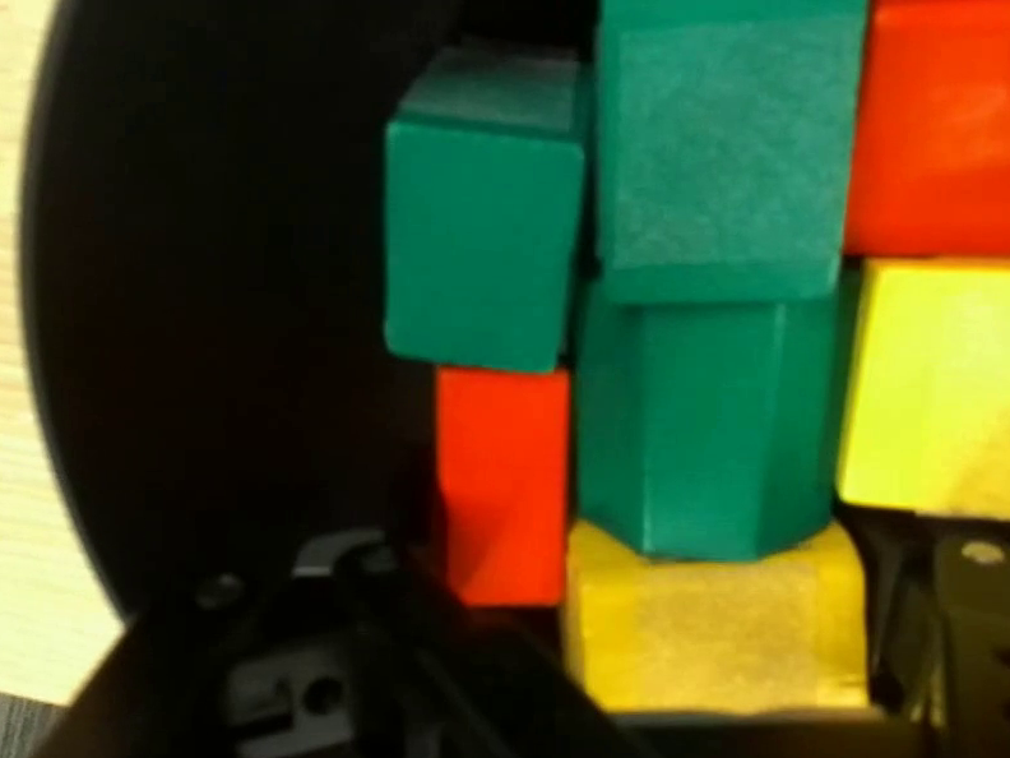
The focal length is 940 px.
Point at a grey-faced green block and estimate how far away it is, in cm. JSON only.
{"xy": [491, 123], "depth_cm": 10.9}
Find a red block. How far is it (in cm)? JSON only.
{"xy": [503, 410], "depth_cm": 12.9}
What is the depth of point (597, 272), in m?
0.125
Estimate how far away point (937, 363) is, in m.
0.122
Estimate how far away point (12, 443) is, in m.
0.211
